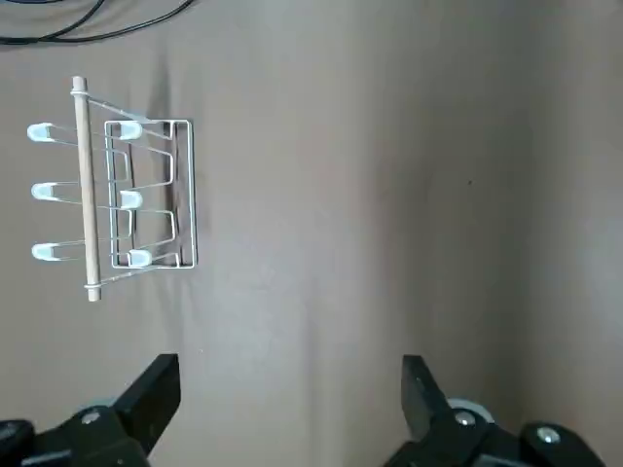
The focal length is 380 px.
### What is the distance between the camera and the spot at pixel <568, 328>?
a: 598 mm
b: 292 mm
a

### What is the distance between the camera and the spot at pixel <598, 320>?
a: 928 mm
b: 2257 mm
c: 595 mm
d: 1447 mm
c

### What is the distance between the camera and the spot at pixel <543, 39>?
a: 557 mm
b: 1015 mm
a

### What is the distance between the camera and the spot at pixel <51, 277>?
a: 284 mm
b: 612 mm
b

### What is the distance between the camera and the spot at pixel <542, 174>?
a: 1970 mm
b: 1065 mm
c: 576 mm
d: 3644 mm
c

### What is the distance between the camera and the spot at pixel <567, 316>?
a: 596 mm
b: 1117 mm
a

